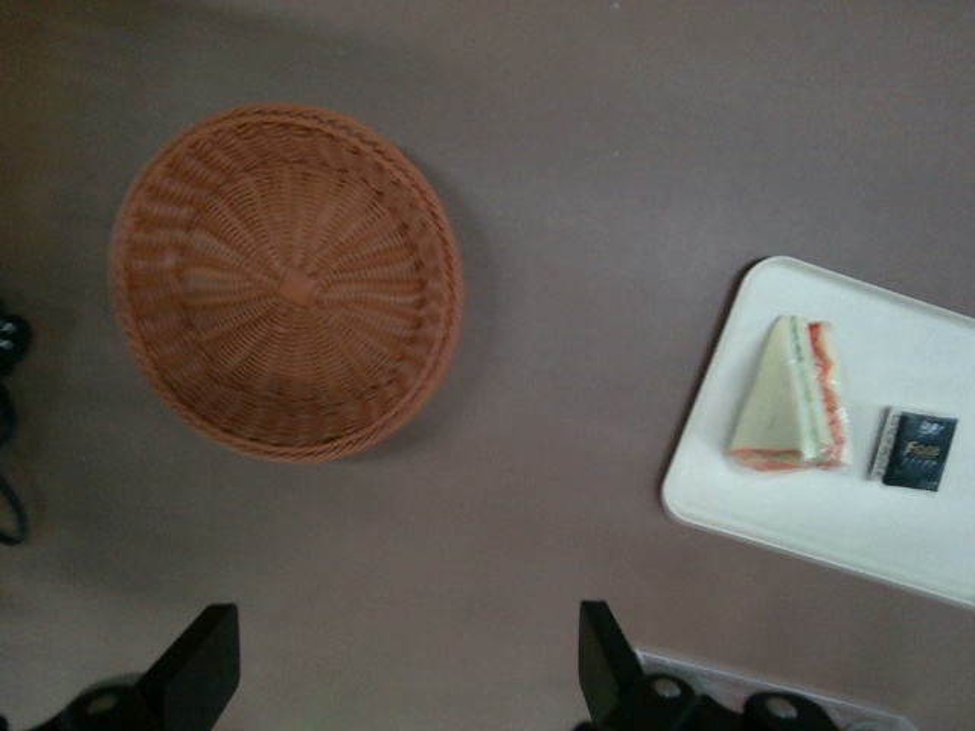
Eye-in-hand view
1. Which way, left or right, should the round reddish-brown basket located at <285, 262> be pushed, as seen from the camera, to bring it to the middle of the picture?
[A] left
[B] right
B
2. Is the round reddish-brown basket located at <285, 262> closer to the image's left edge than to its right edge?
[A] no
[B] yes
B
